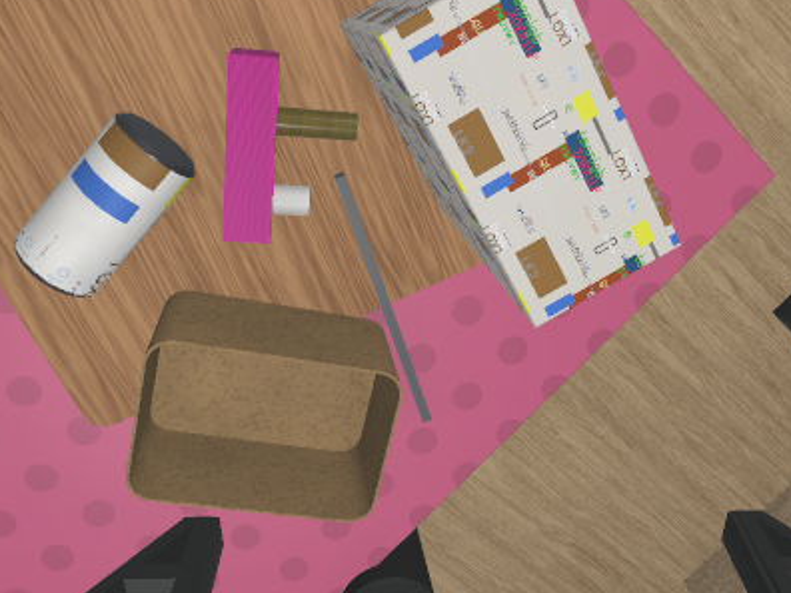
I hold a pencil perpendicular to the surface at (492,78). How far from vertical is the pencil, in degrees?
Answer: Approx. 0 degrees.
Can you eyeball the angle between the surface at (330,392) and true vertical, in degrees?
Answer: Approx. 90 degrees.
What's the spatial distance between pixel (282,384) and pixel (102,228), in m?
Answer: Approx. 0.202 metres.
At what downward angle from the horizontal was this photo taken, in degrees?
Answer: Approx. 68 degrees.
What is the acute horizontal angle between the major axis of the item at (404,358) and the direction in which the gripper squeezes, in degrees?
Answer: Approx. 73 degrees.
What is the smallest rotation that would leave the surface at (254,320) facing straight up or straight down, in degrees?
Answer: Approx. 90 degrees.
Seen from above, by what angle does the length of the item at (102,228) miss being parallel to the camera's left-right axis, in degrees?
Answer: Approx. 48 degrees.
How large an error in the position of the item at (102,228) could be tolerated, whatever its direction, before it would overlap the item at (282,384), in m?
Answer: Approx. 0.046 metres.
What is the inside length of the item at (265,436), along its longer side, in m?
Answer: Approx. 0.176 metres.
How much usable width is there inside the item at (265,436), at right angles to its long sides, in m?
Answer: Approx. 0.122 metres.
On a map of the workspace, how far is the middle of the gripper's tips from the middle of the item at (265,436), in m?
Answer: Approx. 0.226 metres.
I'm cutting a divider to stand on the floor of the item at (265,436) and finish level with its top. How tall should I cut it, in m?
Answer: Approx. 0.096 metres.
